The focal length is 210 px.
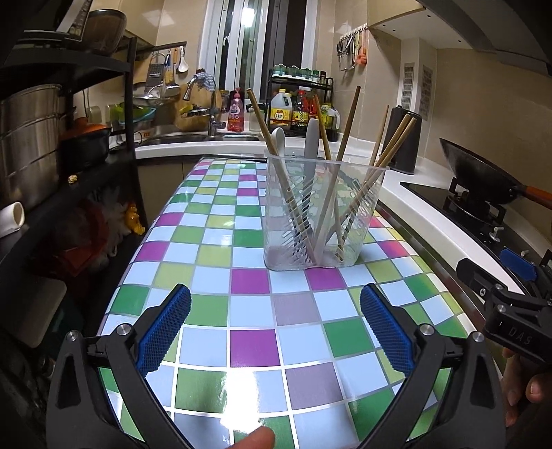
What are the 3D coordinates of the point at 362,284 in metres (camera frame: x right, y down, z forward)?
(0.119, 0.083, 0.269)

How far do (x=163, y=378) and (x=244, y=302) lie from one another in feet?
0.42

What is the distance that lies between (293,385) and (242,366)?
0.167 feet

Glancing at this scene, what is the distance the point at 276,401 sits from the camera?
13.6 cm

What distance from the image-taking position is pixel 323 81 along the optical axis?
1101mm

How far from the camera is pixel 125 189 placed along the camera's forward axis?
76.2 cm

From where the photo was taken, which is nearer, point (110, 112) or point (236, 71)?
point (110, 112)

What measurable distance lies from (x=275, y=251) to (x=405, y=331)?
214 millimetres

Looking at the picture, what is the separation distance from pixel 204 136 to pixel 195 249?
1.04 metres

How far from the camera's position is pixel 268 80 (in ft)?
3.78

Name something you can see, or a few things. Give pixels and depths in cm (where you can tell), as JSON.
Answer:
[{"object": "sink", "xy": [196, 138]}, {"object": "grey utensil", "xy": [311, 138], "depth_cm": 24.0}, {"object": "bottle rack", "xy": [299, 113], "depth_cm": 112.8}, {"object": "checkered tabletop", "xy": [248, 280], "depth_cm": 26.5}, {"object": "clear plastic utensil holder", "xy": [362, 211]}, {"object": "white spoon", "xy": [278, 136], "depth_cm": 22.9}]

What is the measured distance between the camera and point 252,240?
34.0 centimetres

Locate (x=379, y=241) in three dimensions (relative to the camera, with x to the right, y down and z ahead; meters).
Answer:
(0.190, 0.032, 0.358)

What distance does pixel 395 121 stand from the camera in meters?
0.60

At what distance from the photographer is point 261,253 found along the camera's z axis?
314 mm

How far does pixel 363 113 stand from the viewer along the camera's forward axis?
34.84 inches
